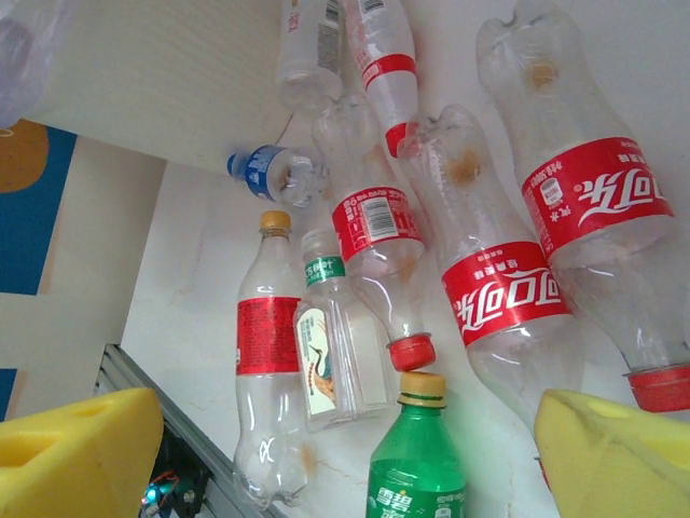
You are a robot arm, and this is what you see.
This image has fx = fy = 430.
Given the spot at pixel (403, 78) and the spot at pixel (39, 192), return the one farther from the camera.
Options: the spot at pixel (39, 192) | the spot at pixel (403, 78)
Answer: the spot at pixel (39, 192)
How far into the scene is the spot at pixel (265, 350), counting from the camera?
Options: 35 centimeters | 72 centimeters
Answer: 35 centimeters
which one is more distant the spot at pixel (615, 168) or the spot at pixel (203, 358)
Options: the spot at pixel (615, 168) | the spot at pixel (203, 358)
Answer: the spot at pixel (203, 358)
Taking depth into account, what's the distance between the spot at pixel (203, 358) and the spot at pixel (615, 168)?
Options: 49 centimeters | 19 centimeters | 30 centimeters | 78 centimeters
Answer: 49 centimeters
I want to know how far the spot at pixel (146, 393) is from the camera.
Options: 9 centimeters | 25 centimeters | 15 centimeters | 5 centimeters
Answer: 9 centimeters
Depth reading at the spot at pixel (295, 420)?
Options: 35 centimeters | 69 centimeters | 18 centimeters
Answer: 35 centimeters
